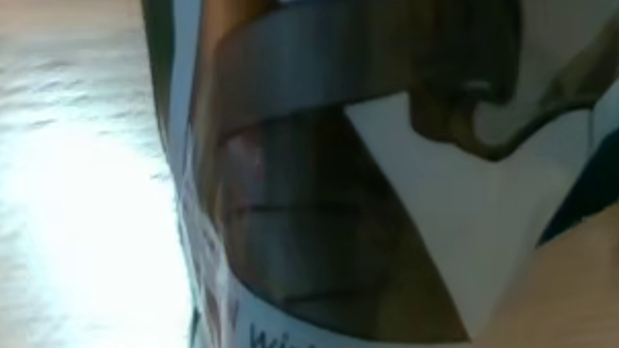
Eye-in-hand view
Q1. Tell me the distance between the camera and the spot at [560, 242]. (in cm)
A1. 20.0 cm

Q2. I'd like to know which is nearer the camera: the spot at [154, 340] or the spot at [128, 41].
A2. the spot at [128, 41]

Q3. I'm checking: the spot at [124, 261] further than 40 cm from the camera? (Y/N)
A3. N

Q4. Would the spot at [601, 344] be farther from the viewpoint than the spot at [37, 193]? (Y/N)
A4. Y

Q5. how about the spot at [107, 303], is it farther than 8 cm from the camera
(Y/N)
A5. Y

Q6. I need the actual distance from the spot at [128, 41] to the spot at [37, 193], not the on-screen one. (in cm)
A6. 5.0 cm

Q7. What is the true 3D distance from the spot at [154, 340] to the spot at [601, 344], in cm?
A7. 14.4 cm

